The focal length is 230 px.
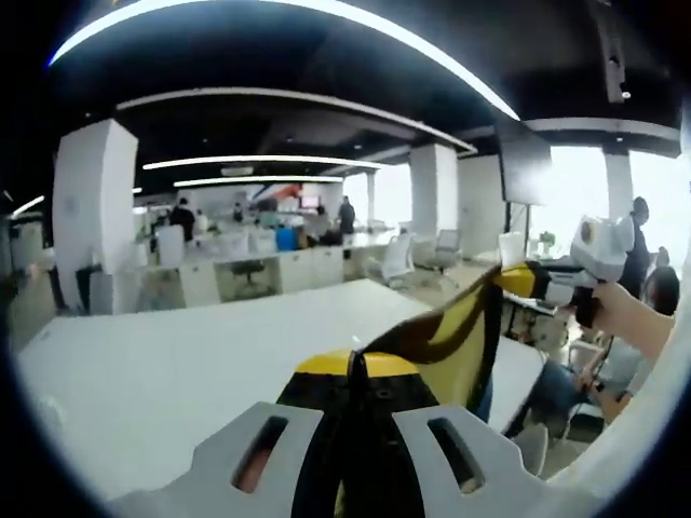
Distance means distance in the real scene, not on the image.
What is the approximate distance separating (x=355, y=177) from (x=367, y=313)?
21.558ft

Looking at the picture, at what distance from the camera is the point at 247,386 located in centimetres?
51.8

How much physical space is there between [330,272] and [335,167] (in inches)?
183.04

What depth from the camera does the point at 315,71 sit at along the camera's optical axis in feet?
6.844

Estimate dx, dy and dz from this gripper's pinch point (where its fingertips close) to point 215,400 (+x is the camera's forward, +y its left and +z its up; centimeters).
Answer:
(30.7, 37.3, -34.9)

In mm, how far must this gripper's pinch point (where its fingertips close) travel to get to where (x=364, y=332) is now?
777

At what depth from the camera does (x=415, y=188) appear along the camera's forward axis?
478.3 centimetres

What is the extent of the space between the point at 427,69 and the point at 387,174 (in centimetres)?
464.5

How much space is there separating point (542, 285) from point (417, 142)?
16.255ft

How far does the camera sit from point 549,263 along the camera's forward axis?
0.203m

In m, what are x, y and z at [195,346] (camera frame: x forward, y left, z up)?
(0.659, 0.605, -0.359)

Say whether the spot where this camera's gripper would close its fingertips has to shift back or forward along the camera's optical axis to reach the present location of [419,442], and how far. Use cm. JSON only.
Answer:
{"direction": "back", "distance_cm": 8.0}

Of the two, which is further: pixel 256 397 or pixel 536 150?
pixel 536 150

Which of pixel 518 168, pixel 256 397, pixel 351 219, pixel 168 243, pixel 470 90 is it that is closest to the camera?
pixel 256 397

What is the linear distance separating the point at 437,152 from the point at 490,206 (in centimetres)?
177.3

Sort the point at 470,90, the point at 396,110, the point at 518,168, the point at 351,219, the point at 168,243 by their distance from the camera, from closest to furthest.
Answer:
1. the point at 518,168
2. the point at 168,243
3. the point at 470,90
4. the point at 396,110
5. the point at 351,219

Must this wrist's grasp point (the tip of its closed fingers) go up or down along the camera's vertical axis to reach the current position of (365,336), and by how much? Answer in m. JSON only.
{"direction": "down", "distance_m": 0.269}

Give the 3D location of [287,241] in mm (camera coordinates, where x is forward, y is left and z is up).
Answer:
(2650, 805, 134)

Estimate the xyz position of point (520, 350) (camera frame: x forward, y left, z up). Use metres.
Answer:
(0.610, -0.597, -0.353)

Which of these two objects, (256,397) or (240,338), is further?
(240,338)

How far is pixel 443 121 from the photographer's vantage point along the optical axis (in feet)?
11.308

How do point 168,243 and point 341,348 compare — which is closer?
point 341,348

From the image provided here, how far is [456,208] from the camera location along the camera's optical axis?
4.625m

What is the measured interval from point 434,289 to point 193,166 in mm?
6537

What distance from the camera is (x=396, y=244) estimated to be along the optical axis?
271.8 cm

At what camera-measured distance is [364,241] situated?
3.465m

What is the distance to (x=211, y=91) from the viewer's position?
5.674 feet
